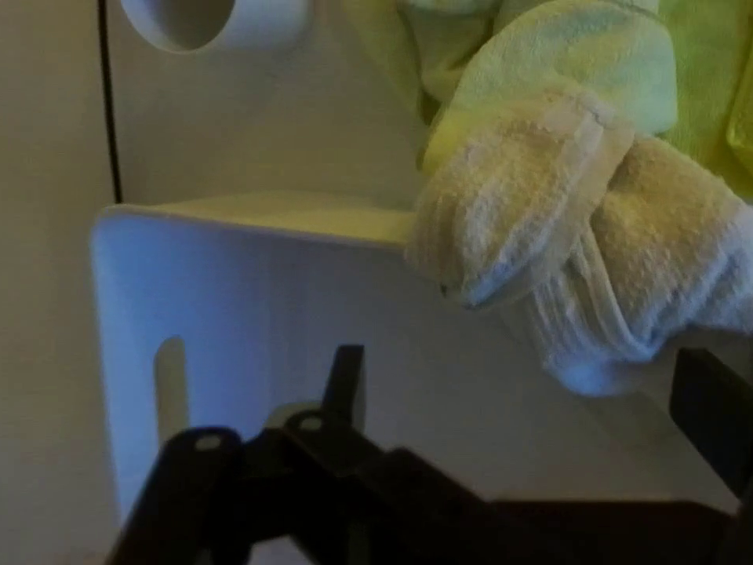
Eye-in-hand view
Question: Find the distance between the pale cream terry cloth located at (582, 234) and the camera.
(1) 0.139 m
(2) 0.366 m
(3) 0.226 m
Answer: (3) 0.226 m

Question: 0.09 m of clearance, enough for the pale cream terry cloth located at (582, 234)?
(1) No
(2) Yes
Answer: (1) No

